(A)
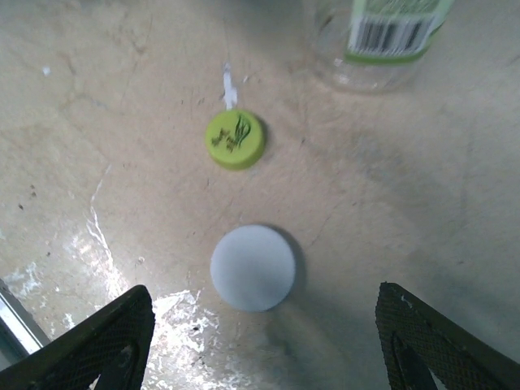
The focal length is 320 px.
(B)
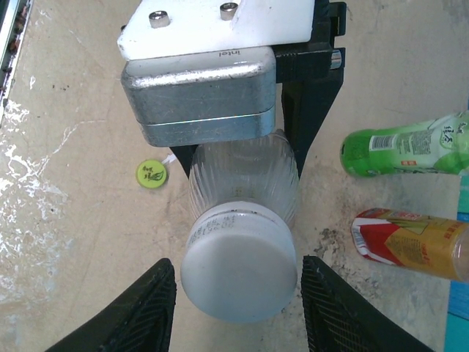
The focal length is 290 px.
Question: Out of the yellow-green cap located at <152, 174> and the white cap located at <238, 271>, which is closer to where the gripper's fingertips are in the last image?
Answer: The white cap.

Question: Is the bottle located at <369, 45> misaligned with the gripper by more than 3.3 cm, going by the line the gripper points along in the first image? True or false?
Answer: True.

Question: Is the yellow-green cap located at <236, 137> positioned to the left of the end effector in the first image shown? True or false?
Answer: True.

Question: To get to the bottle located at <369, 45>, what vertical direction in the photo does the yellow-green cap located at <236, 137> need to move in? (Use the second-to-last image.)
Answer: Up.

